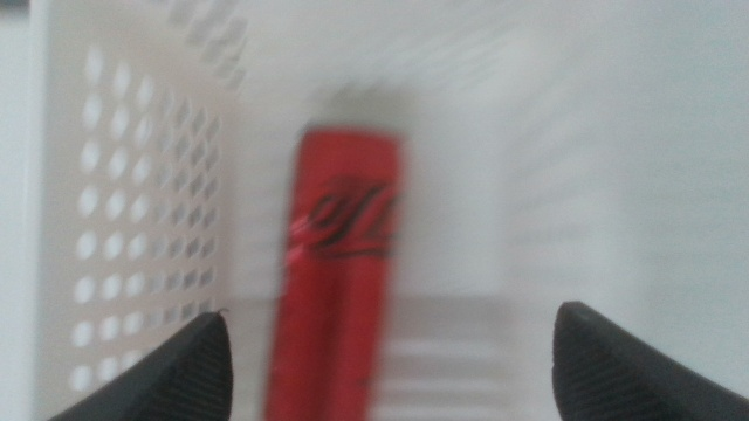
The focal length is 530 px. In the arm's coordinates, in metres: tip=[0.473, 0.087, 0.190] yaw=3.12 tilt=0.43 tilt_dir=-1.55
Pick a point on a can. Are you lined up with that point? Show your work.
Can: pixel (339, 269)
Spot straight below the gripper: (391, 299)
Offset right in the picture ≈ -0.021 m
Offset up in the picture ≈ 0.014 m
Picture right, in the arm's axes = (cos(yaw), sin(yaw)) = (cos(3.12), sin(3.12)) = (-1.000, 0.022)
Picture up, in the arm's axes = (-sin(yaw), cos(yaw)) = (-0.022, -1.000)
Move = offset right × picture right + offset up × picture up = -0.021 × (-1.000, 0.022) + 0.014 × (-0.022, -1.000) = (0.021, -0.014) m
Goal = tip + move = (0.473, 0.087) + (0.021, -0.014) = (0.494, 0.073) m
Distance to move = √(0.021² + (-0.014)²) = 0.025 m
Lined up (within 0.02 m)? 0.025 ≥ 0.02, so no
